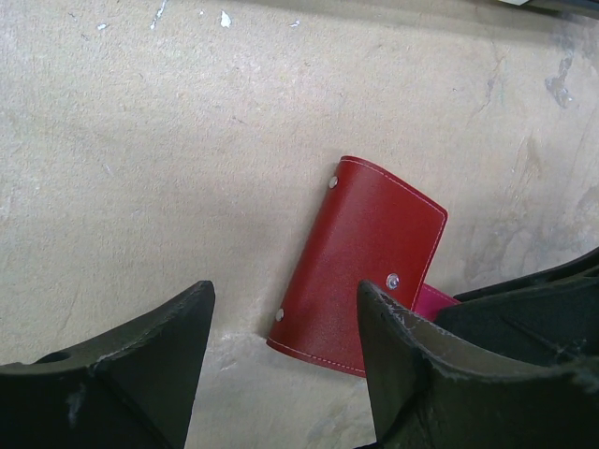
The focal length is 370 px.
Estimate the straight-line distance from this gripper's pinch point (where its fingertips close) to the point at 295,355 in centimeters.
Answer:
4.5

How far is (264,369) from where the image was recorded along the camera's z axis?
18.8 centimetres

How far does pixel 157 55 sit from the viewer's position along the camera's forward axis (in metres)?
0.16

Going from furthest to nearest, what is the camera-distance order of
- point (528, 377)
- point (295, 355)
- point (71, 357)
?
1. point (295, 355)
2. point (71, 357)
3. point (528, 377)

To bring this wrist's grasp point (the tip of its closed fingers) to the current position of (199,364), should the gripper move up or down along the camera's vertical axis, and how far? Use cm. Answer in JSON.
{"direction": "down", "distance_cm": 2.3}

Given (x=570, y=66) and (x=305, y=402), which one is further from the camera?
(x=570, y=66)

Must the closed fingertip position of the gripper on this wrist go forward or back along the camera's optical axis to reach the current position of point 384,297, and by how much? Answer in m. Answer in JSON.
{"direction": "back", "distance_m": 0.027}

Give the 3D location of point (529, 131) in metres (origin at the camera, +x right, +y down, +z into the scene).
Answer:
(0.173, -0.074, 0.276)

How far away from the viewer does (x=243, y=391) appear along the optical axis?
184 mm

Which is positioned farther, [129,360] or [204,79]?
[204,79]

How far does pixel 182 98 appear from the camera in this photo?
16.4 cm

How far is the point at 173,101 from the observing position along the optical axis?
0.16 metres

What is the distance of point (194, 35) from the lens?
0.539 ft

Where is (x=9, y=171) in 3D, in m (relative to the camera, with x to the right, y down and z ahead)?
(-0.112, -0.021, 0.137)

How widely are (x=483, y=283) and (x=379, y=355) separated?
0.611 feet

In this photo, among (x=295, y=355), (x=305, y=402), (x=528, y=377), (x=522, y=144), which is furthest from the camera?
(x=522, y=144)

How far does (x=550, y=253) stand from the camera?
0.30 m

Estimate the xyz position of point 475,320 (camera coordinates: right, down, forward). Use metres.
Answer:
(0.091, 0.049, 0.191)

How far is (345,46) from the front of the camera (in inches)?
7.89

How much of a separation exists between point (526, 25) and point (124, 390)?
1.104 feet

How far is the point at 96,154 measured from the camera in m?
0.15

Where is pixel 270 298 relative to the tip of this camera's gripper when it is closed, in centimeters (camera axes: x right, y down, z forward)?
(-0.9, 1.2, 4.0)

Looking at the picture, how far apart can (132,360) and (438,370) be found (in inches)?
2.40

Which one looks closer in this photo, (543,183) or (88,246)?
(88,246)

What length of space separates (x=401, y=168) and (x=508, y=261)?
0.404 feet

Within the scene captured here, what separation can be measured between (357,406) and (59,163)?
0.654 ft

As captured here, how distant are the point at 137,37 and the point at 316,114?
90 mm
